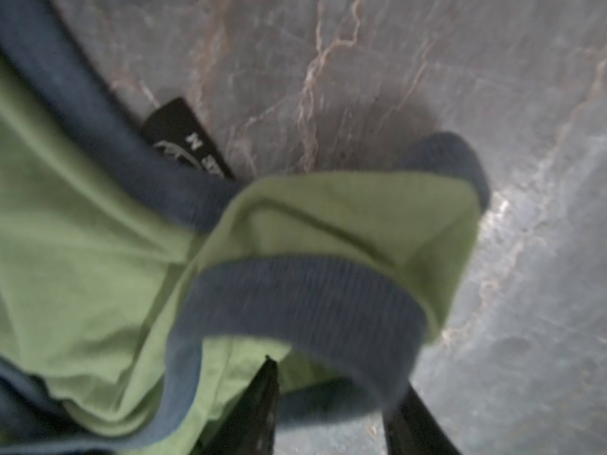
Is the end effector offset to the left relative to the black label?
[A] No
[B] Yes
A
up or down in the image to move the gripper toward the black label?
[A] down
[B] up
B
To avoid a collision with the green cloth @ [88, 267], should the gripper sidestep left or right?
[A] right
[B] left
A
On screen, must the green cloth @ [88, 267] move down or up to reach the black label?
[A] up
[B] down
A
